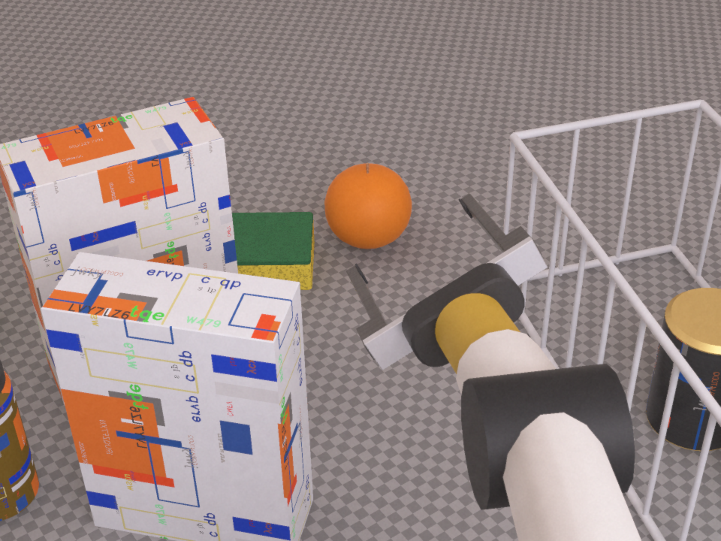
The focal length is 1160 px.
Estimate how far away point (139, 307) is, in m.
0.720
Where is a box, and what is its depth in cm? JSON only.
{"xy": [185, 398], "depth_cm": 74.3}
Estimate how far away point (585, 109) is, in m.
1.298
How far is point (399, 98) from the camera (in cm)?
132.3
